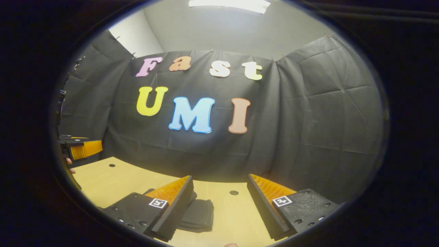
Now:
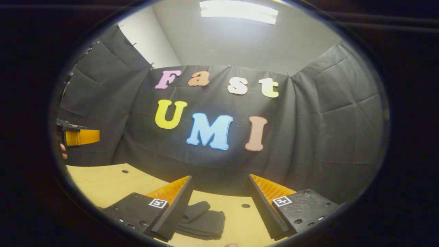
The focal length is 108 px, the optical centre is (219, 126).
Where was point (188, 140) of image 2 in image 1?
[170, 126]
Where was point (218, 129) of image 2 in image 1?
[200, 112]
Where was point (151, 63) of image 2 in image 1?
[133, 53]
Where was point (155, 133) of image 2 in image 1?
[138, 122]
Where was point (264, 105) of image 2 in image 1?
[247, 87]
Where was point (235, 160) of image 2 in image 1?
[219, 143]
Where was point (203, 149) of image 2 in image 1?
[185, 133]
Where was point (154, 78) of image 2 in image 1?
[135, 66]
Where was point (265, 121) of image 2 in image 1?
[248, 103]
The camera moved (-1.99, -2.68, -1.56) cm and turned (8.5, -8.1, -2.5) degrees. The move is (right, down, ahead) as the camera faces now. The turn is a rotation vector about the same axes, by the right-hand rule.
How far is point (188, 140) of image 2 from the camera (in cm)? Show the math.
In image 1: (170, 126)
Lens distortion: too large to triangulate
Estimated depth ≈ 81.1 cm
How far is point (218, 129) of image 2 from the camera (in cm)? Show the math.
In image 1: (200, 112)
Lens distortion: small
Without the rotation = (200, 112) rotated by (-8.5, 8.1, 2.5) degrees = (216, 128)
Disparity in x = 216 - 218 = -2 px, too small to triangulate
Estimated depth ≈ 83.3 cm
